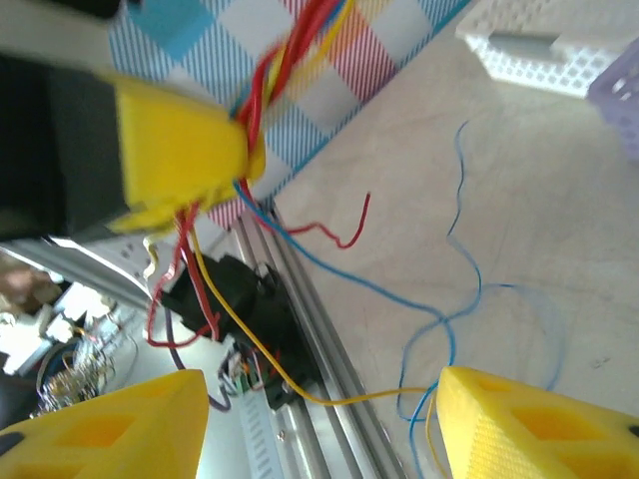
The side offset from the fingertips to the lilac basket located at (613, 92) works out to 21.6 centimetres right.
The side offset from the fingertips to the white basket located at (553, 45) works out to 20.1 centimetres right.
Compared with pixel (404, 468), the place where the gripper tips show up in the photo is higher.
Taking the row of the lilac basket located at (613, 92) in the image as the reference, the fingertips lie below it.
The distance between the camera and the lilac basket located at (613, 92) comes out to 28.4 centimetres.
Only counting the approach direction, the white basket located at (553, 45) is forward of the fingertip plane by 30.4 centimetres.
